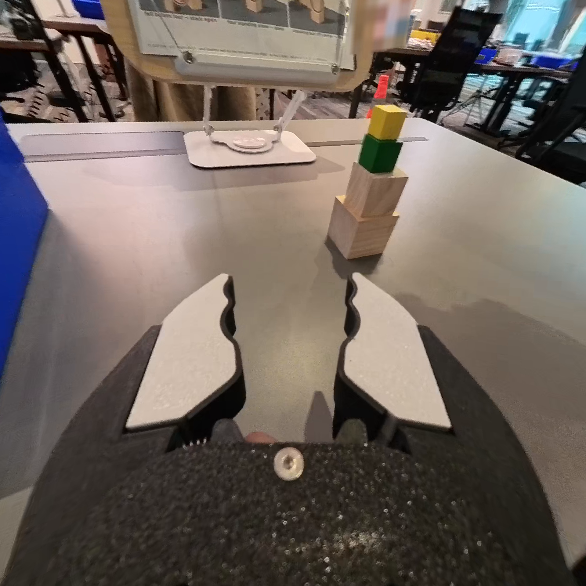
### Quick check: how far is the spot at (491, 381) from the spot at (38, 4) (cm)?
approx 395.6 cm

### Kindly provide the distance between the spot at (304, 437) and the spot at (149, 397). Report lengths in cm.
Around 12.2 cm.

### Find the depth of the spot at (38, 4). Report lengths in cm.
I'd estimate 211.2 cm.

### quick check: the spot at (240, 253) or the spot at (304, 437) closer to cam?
That would be the spot at (304, 437).

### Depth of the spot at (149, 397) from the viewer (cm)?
Its depth is about 6.5 cm.

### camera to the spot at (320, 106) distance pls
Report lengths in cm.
About 370.0 cm.

